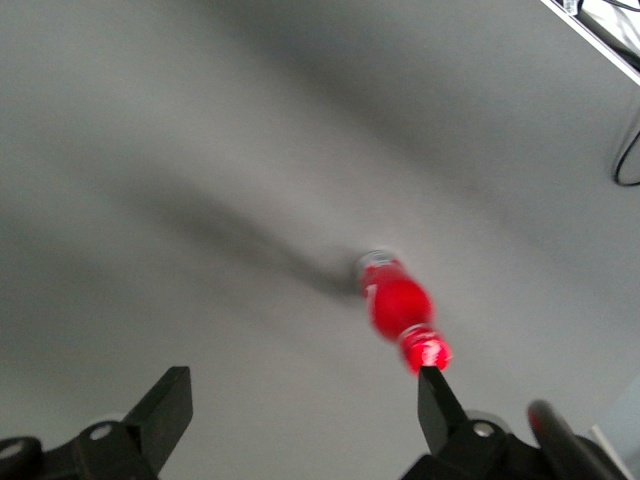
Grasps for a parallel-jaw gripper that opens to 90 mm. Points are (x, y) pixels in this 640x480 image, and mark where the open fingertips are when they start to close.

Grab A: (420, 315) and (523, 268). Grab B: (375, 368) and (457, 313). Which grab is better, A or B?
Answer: B

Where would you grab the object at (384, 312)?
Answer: [[383, 347], [441, 322]]

